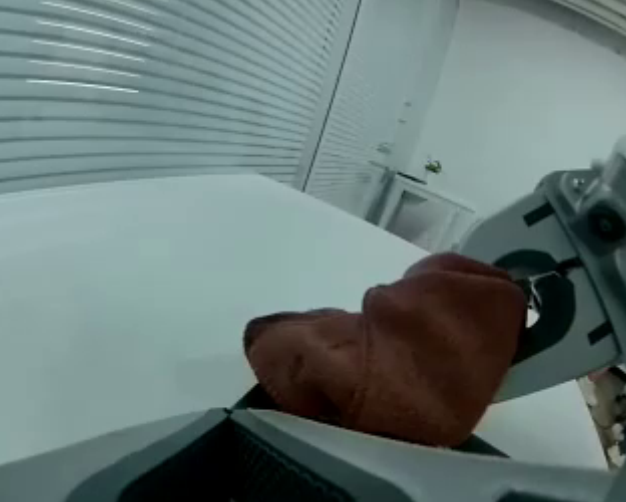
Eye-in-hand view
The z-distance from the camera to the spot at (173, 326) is 17 cm.
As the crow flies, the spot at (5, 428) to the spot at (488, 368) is 21 cm.
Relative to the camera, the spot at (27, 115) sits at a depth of 21 cm.
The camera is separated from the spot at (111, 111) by 30 cm.
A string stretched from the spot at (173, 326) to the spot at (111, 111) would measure 30 cm.
